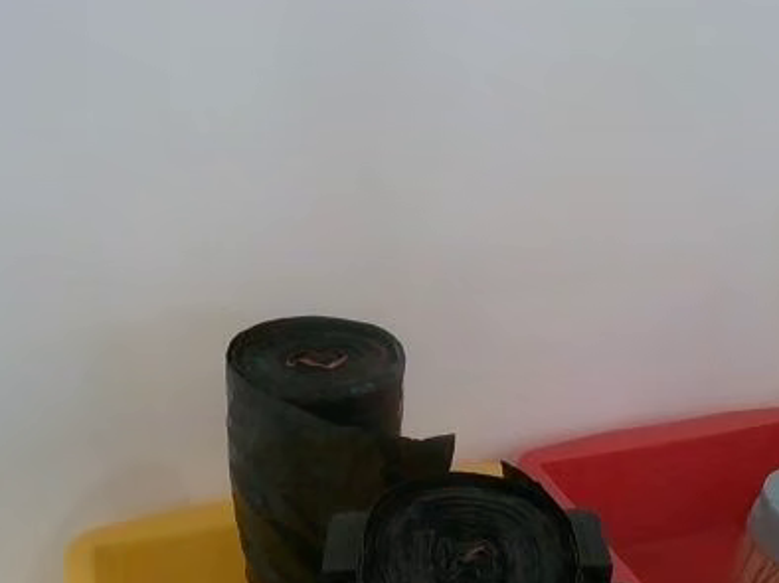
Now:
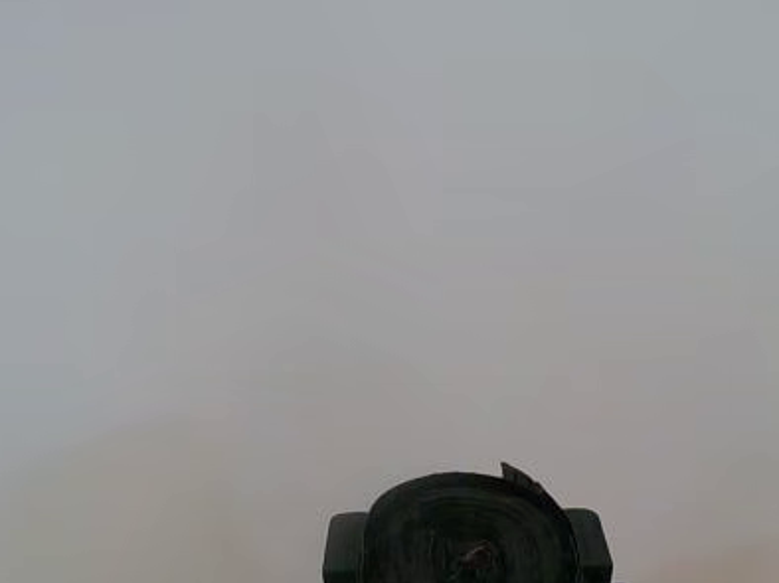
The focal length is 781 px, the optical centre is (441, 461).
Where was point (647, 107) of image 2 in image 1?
out of view
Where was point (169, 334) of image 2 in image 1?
out of view
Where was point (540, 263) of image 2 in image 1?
out of view
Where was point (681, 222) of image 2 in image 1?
out of view
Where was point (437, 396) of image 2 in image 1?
out of view
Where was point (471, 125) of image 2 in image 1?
out of view
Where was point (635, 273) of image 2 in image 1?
out of view
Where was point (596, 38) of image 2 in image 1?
out of view
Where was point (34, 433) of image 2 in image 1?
out of view
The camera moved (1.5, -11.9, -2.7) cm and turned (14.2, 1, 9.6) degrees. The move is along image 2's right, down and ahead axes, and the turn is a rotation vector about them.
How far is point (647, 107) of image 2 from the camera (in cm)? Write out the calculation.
In image 1: out of view, so can't triangulate
Depth ≈ 32.4 cm
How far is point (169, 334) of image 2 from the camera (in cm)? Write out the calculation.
In image 1: out of view, so can't triangulate
Depth ≈ 25.3 cm
